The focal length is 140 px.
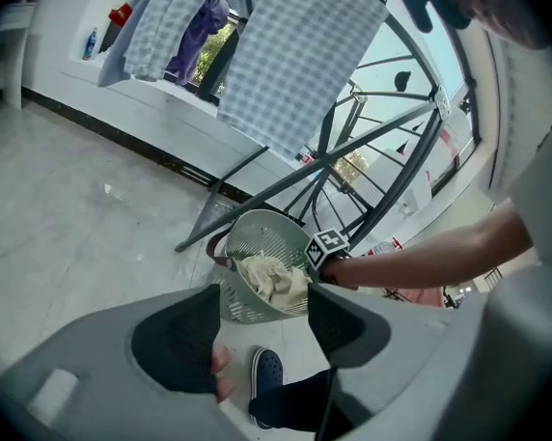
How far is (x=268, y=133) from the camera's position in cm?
23.2

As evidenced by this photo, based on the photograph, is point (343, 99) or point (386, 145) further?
point (386, 145)

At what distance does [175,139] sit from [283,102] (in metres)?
0.67

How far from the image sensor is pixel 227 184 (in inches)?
31.56

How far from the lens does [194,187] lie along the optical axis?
72.6cm

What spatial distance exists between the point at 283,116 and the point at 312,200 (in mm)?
710

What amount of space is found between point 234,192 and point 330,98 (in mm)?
733

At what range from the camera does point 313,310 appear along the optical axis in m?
0.09

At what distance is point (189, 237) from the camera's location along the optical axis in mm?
452

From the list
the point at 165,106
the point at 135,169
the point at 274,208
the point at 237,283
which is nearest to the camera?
the point at 237,283

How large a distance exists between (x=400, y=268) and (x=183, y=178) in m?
0.95

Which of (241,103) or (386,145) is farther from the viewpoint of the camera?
(386,145)

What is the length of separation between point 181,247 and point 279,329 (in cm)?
50.4

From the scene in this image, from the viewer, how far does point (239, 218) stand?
1.252 feet

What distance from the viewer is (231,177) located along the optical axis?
770mm

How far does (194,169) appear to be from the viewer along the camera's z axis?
70.3cm

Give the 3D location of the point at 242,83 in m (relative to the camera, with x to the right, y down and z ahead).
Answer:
(-0.052, -0.223, 0.179)

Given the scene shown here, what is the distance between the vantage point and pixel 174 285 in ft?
1.32

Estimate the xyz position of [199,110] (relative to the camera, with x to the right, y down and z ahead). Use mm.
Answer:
(-341, -496, 510)

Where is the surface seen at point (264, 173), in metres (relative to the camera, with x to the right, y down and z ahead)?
(-0.060, -0.260, 0.775)

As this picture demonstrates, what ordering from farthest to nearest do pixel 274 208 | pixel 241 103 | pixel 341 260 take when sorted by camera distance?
1. pixel 274 208
2. pixel 341 260
3. pixel 241 103

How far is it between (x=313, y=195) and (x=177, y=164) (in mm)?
802

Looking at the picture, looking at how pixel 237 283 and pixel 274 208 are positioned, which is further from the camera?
pixel 274 208
